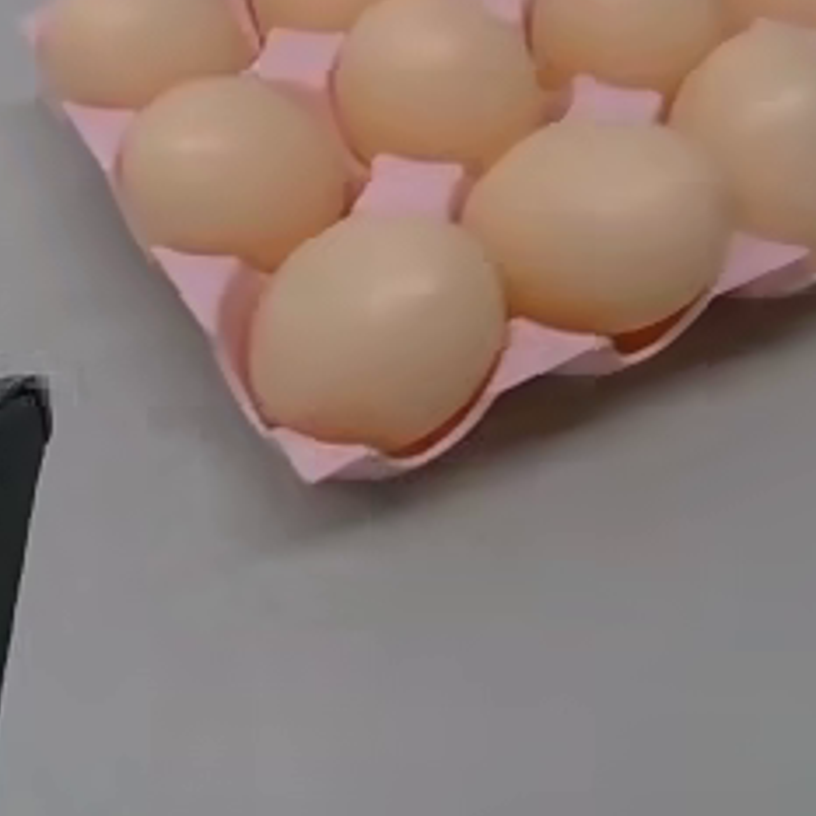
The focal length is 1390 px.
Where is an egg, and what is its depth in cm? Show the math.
Pixel: (376, 334)
Opposite edges: (257, 305), (498, 353)
Size in pixels = sqrt((498 - 257)^2 + (353 - 305)^2) = 246 px
Real size: about 4.2 cm
Depth = focal length * real size / size in pixels = 1390 * 4.2 / 246 = 23.7 cm
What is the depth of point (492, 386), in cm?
23.2
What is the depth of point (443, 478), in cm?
24.6
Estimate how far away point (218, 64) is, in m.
0.272
